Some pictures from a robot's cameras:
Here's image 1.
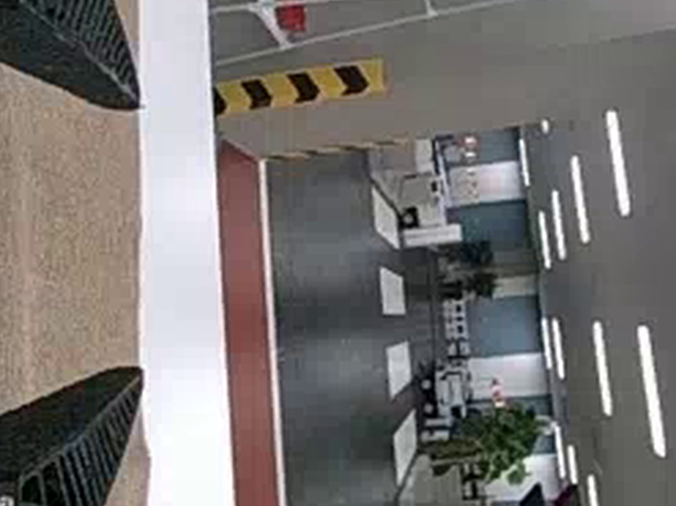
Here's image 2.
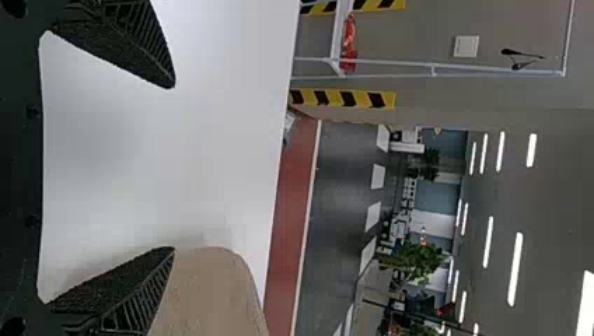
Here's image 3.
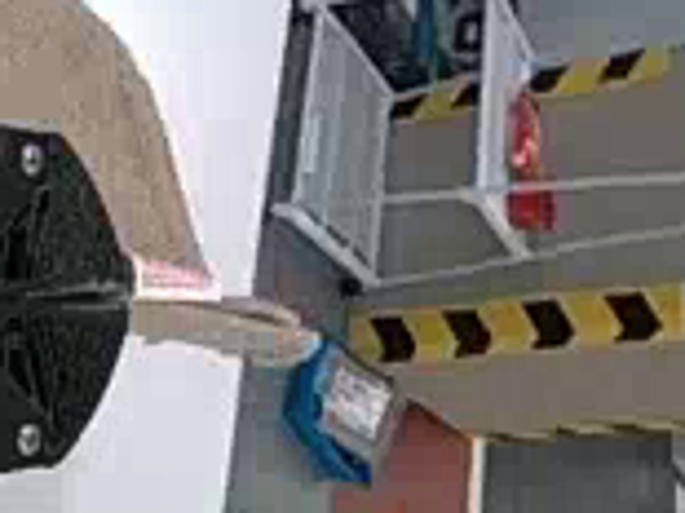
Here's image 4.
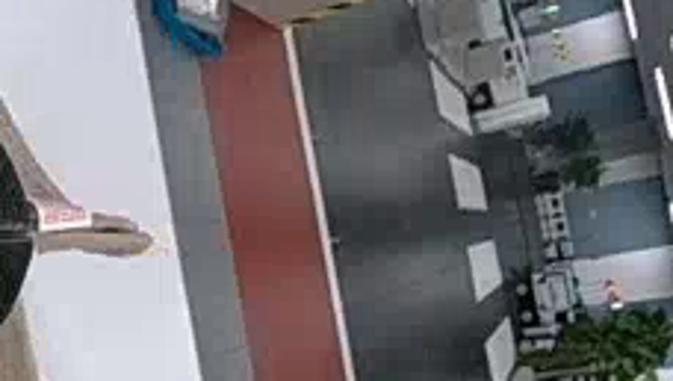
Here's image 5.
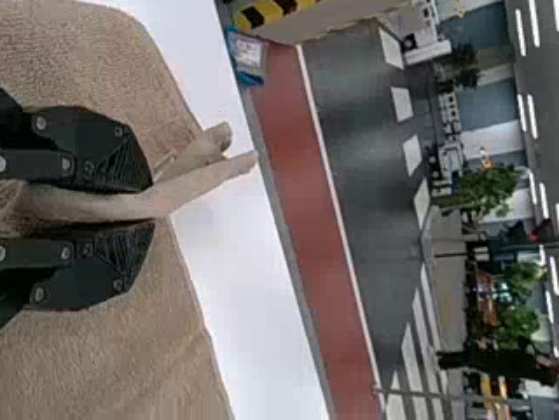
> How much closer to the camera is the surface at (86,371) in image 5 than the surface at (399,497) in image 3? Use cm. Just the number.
228
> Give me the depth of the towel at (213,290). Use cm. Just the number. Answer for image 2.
31
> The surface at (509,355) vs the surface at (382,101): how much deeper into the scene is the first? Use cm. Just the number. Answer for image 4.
288
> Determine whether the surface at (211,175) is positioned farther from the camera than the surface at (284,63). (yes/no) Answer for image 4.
no
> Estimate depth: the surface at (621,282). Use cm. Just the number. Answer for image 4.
1288
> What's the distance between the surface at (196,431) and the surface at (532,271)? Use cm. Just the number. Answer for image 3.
175
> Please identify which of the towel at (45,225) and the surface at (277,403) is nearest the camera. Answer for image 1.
towel at (45,225)
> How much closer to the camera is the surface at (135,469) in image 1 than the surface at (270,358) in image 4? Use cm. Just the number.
193
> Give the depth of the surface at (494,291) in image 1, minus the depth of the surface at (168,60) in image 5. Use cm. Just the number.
992
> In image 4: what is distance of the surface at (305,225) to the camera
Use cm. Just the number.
295
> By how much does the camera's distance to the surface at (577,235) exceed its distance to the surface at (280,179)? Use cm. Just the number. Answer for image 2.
91
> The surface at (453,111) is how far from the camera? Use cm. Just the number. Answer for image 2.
188
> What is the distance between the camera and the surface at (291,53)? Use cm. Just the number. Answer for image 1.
225
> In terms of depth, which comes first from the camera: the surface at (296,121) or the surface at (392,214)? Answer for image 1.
surface at (296,121)
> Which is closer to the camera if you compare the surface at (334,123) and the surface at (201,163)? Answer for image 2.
surface at (201,163)
